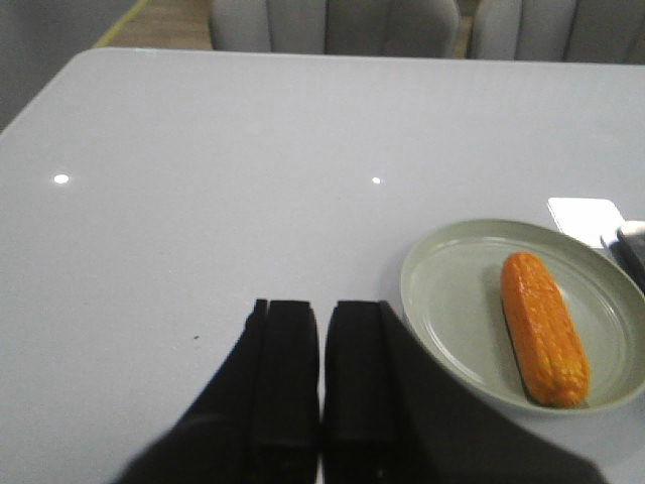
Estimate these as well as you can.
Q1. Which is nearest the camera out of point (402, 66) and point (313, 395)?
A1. point (313, 395)

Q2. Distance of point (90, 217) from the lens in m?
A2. 0.511 meters

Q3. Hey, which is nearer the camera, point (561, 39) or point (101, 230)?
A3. point (101, 230)

